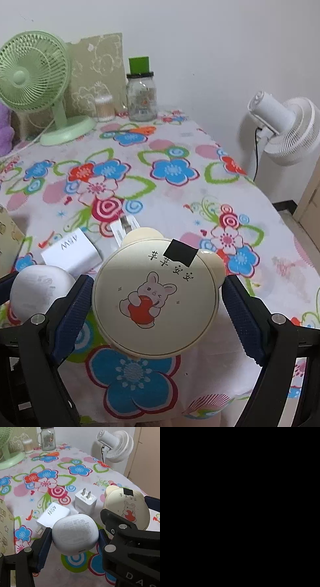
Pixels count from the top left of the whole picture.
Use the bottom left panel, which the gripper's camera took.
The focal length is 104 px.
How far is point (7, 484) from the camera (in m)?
0.300
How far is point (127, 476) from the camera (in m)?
1.226
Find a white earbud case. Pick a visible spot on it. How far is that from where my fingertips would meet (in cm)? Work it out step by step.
Where the fingertips would meet: at (74, 530), depth ≈ 13.1 cm
White earbud case: at (74, 534), depth ≈ 10.3 cm
Ahead = object depth - fingertip depth = 10.3 - 13.1 = -2.8 cm
Right of the fingertips ≈ 0.1 cm
Down from the fingertips ≈ -0.3 cm
Total distance = sqrt(ahead^2 + right^2 + down^2) = sqrt((-2.8)^2 + 0.1^2 + (-0.3)^2) = 2.8 cm
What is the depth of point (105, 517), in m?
0.111
